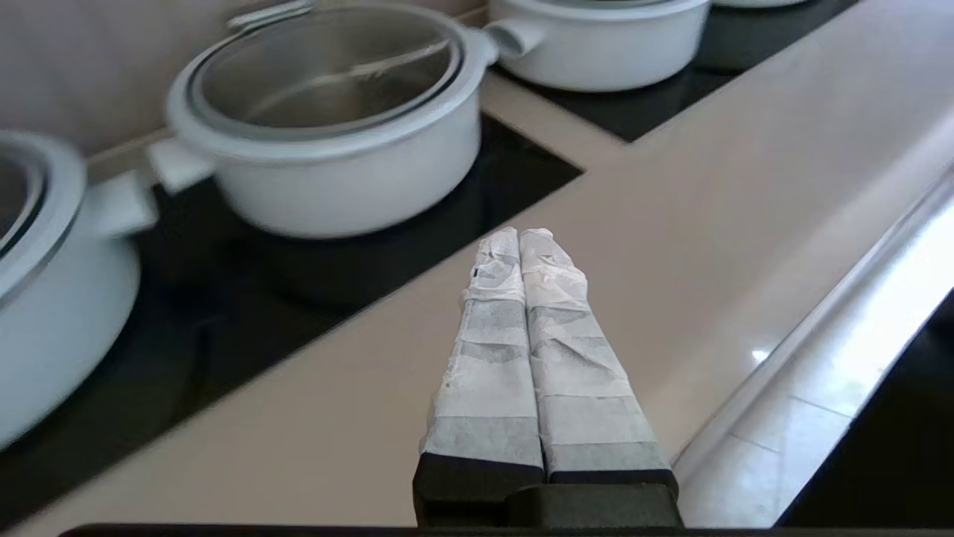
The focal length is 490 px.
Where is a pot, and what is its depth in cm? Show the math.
Position in the image: (349, 174)
Edge pixels: (168, 119), (480, 119)
Size in pixels = 480 − 168 = 312 px
Physical size ≈ 31.3 cm
Distance = focal length × physical size ÷ size in pixels = 490 × 31.3 ÷ 312 = 49.2 cm
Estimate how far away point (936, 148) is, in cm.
55.7
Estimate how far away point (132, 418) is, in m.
0.40
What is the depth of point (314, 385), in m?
0.41
